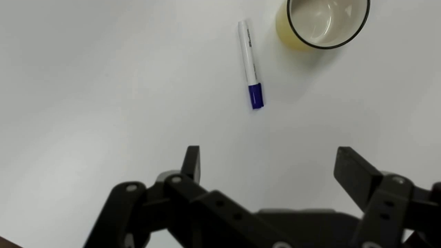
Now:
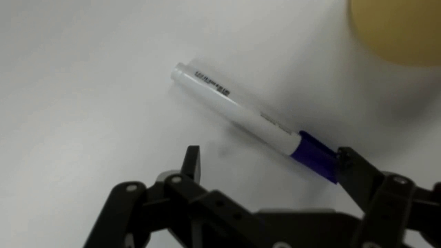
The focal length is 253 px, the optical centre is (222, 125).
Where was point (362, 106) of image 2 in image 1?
[287, 67]
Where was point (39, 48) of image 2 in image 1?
[134, 59]
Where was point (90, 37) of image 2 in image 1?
[160, 51]
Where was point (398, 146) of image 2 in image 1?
[304, 83]
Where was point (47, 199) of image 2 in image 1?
[144, 134]
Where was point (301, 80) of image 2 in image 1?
[259, 59]
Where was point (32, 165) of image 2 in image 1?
[135, 118]
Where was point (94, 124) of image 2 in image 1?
[166, 92]
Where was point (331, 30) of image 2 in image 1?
[269, 36]
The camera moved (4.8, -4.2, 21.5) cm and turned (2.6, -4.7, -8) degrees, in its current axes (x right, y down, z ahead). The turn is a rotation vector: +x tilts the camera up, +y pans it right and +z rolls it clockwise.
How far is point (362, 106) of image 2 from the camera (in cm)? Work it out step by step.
Same point in image 1: (287, 67)
Lens distortion: small
Corrected for the turn = (287, 67) rotated by (-2.6, 4.7, 8) degrees = (316, 89)
Disparity in x = 316 - 362 = -46 px
Pixels from centre = 316 - 222 = 94 px
Depth = (focal length * move right - pixels from centre * move ahead) / disparity = (253 * 4.8 - 94 * 21.5) / (-46) = (1214.4 - 2021) / (-46) = -806.6 / (-46) = 17.5 cm
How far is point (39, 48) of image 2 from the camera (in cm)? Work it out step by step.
Same point in image 1: (134, 59)
Lens distortion: small
Corrected for the turn = (134, 59) rotated by (-2.6, 4.7, 8) degrees = (166, 63)
Disparity in x = 166 - 39 = 127 px
Pixels from centre = 166 - 222 = -56 px
Depth = (focal length * move right - pixels from centre * move ahead) / disparity = (253 * 4.8 - (-56) * 21.5) / 127 = (1214.4 - (-1204)) / 127 = 2418.4 / 127 = 19.0 cm
